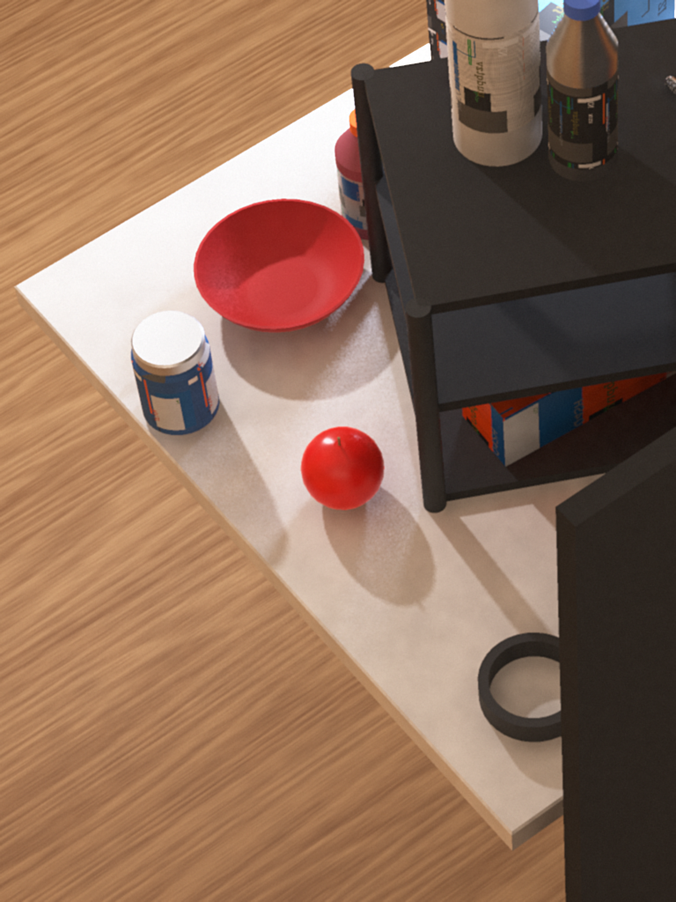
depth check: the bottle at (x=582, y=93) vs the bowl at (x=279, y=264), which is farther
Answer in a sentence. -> As for the bottle at (x=582, y=93) and the bowl at (x=279, y=264), the farther away is the bowl.
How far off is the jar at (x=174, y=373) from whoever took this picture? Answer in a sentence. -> The jar at (x=174, y=373) sits 2.41 metres from the camera.
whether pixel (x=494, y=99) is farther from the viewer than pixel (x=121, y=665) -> No.
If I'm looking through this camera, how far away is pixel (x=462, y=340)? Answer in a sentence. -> Pixel (x=462, y=340) appears at a camera distance of 2.34 metres.
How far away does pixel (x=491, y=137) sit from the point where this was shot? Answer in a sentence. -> In camera coordinates, pixel (x=491, y=137) has a depth of 2.26 metres.
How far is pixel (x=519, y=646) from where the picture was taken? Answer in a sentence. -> The range from the camera to pixel (x=519, y=646) is 2.29 metres.
